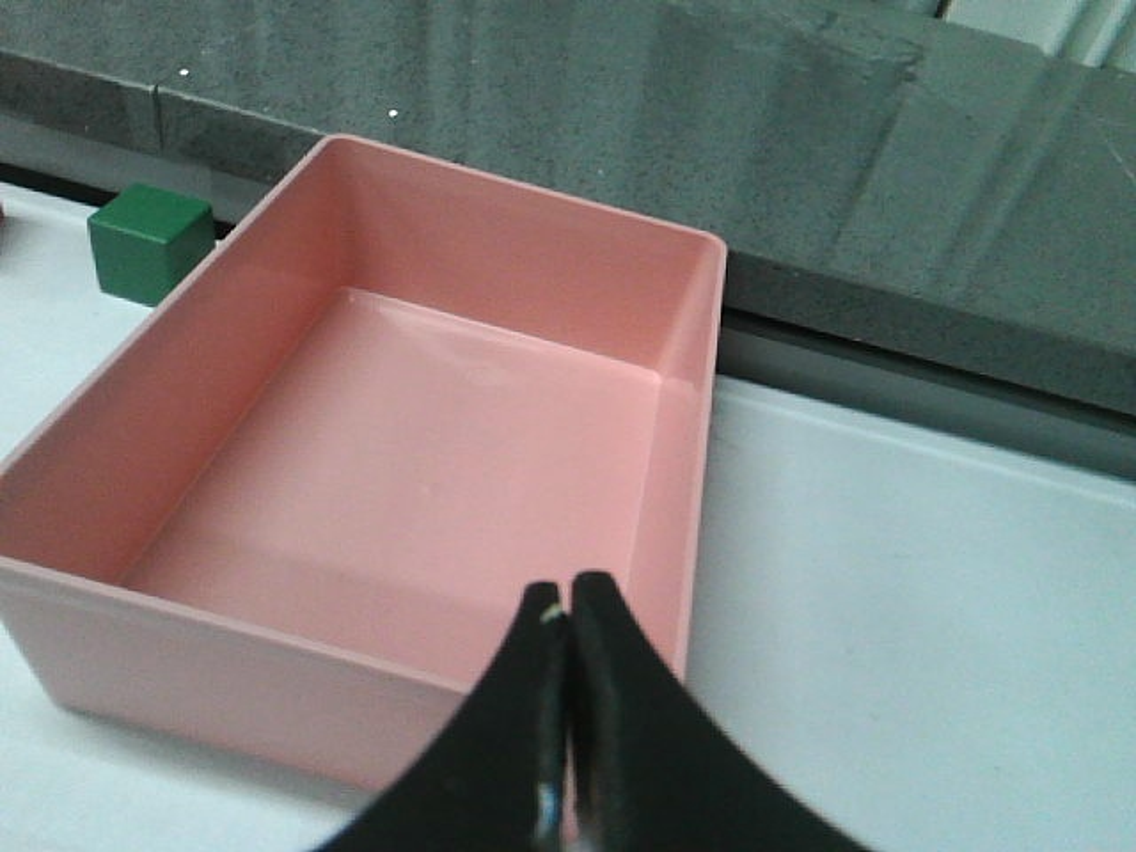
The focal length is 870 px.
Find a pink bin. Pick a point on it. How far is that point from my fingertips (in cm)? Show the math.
Where the fingertips would meet: pixel (584, 645), depth ≈ 11.7 cm
Pink bin: pixel (702, 393), depth ≈ 40.5 cm
Forward = object depth - fingertip depth = 40.5 - 11.7 = 28.8 cm
Right of the fingertips ≈ 6.2 cm
Down from the fingertips ≈ -3.8 cm
Total distance = √(forward² + right² + down²) = √(28.8² + 6.2² + (-3.8)²) = 29.7 cm
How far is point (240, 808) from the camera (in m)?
0.33
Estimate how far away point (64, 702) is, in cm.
33.6
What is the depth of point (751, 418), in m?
0.55
